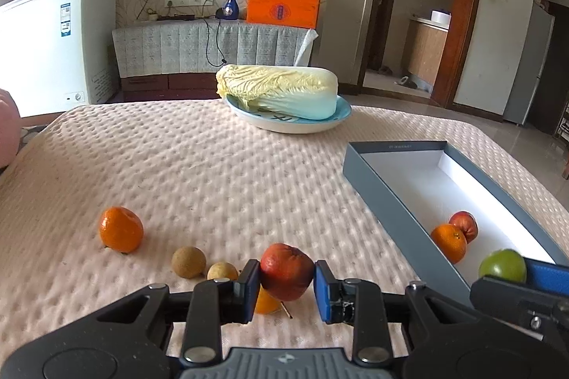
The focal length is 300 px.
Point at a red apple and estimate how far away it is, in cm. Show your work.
Location: (287, 271)
Opposite edges: (261, 256), (307, 288)
Size in the image = √((307 - 261)² + (288 - 256)²) = 56 px
True size ≈ 2.8 cm
Distance = focal length × true size / size in the image = 300 × 2.8 / 56 = 15.0 cm
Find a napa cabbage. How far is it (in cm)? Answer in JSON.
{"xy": [278, 90], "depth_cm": 42.2}
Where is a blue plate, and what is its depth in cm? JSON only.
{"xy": [339, 119], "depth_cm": 42.5}
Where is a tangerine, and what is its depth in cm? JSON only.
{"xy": [121, 229], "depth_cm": 20.8}
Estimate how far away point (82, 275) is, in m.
0.194
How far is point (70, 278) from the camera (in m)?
0.187
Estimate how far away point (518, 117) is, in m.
2.584
